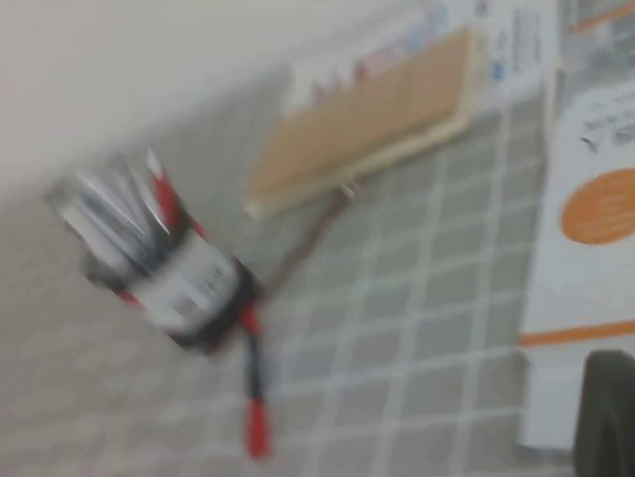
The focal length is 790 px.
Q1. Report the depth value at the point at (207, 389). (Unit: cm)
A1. The point at (207, 389) sits about 54.6 cm away.

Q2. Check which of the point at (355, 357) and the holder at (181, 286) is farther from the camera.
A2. That would be the holder at (181, 286).

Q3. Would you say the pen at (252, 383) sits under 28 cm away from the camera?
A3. No.

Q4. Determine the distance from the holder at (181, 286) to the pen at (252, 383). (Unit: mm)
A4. Around 94 mm.

